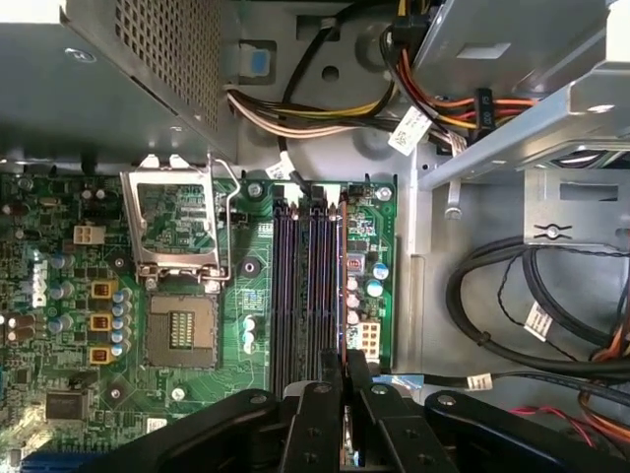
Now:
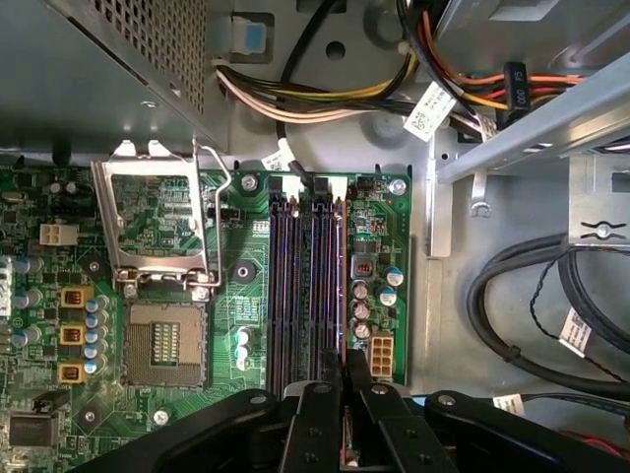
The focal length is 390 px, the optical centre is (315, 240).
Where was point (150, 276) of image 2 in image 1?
[168, 271]
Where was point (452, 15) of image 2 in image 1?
[425, 54]
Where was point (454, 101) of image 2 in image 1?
[430, 122]
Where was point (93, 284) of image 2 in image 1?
[117, 278]
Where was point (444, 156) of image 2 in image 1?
[425, 166]
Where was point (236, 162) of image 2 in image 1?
[243, 171]
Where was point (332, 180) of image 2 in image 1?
[327, 188]
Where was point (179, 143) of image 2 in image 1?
[194, 155]
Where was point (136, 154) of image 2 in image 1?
[159, 166]
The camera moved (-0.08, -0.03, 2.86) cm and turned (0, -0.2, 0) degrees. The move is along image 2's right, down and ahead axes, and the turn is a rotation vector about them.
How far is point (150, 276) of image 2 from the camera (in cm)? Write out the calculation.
Same point in image 1: (168, 271)
Lens distortion: small
Corrected for the turn = (168, 271) rotated by (0, 0.2, 0) degrees = (170, 271)
Parallax in x = 170 - 150 = 20 px
Pixels from centre = 170 - 315 = -145 px
Depth = (focal length × move right - pixels from centre × move ahead) / parallax = (390 × (-0.08) - (-145) × 2.86) / 20 = (-31.2 - (-414.7)) / 20 = 383.5 / 20 = 19.2 cm
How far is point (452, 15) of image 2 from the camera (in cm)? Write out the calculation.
Same point in image 1: (425, 54)
Lens distortion: small
Corrected for the turn = (425, 54) rotated by (0, 0.2, 0) degrees = (426, 54)
Parallax in y = 54 - 15 = 39 px
Pixels from centre = 54 - 240 = -186 px
Depth = (focal length × move down - pixels from centre × move ahead) / parallax = (390 × (-0.03) - (-186) × 2.86) / 39 = (-11.7 - (-531.96)) / 39 = 520.26 / 39 = 13.3 cm
